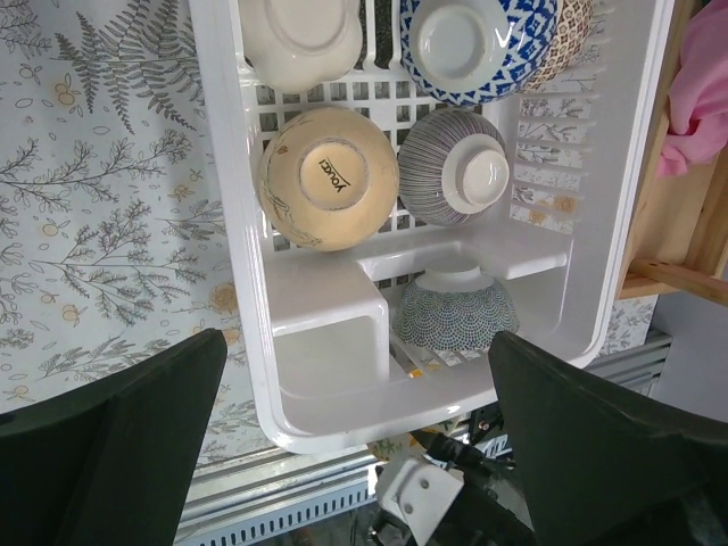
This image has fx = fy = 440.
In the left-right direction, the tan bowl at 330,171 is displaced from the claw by 2 cm left.
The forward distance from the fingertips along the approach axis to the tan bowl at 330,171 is 17 cm.
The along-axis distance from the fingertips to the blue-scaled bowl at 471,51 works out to 23 cm.
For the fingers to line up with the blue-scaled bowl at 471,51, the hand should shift 7 cm right.
